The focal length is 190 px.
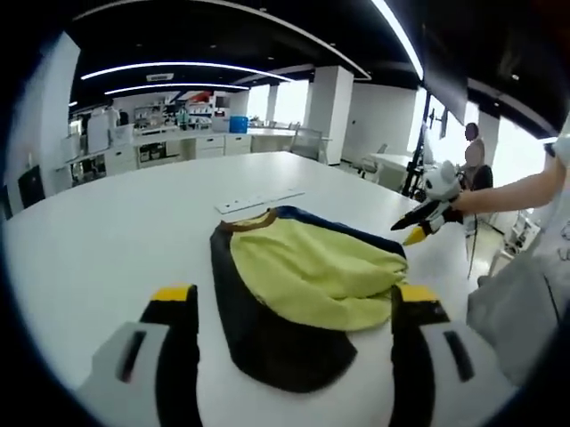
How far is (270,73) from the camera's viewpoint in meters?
4.823

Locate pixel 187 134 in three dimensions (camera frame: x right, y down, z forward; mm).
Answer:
(-1433, -991, 2126)

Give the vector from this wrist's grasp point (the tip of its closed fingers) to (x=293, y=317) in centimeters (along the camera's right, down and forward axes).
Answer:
(0.3, 8.6, 8.1)

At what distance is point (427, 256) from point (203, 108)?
677.5 centimetres

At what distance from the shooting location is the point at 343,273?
265 millimetres

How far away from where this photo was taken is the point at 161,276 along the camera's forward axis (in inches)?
9.26

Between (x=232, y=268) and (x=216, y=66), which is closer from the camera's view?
(x=232, y=268)

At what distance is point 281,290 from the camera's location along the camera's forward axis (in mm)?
232

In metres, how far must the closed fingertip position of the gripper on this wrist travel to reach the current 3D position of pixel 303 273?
0.166

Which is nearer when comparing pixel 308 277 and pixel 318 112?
pixel 308 277

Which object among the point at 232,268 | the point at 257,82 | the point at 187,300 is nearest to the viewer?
the point at 187,300

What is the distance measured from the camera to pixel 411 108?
3.587m

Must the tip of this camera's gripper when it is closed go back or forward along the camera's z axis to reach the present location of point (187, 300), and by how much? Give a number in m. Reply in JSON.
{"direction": "back", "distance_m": 0.045}

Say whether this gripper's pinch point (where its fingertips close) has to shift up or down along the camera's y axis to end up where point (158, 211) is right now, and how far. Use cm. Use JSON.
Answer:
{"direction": "up", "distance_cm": 4.1}

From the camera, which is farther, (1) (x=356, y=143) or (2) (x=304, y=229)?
(1) (x=356, y=143)

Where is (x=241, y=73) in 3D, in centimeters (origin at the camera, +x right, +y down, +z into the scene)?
(-174.6, -460.3, 505.4)

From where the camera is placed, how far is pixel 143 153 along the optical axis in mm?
3275

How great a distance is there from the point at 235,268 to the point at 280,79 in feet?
22.694

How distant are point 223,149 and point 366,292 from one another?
2436 mm

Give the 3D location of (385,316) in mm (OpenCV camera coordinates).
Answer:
(137, 161, 218)

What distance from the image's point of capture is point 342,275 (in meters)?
0.261

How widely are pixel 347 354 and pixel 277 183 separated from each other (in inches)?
23.11

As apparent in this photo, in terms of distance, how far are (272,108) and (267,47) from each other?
9.625 ft

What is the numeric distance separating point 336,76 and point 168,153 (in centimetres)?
451.6

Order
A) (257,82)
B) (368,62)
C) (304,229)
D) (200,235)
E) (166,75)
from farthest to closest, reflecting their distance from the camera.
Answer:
1. (257,82)
2. (166,75)
3. (368,62)
4. (304,229)
5. (200,235)

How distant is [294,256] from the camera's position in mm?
317

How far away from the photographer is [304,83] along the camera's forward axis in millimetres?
4953
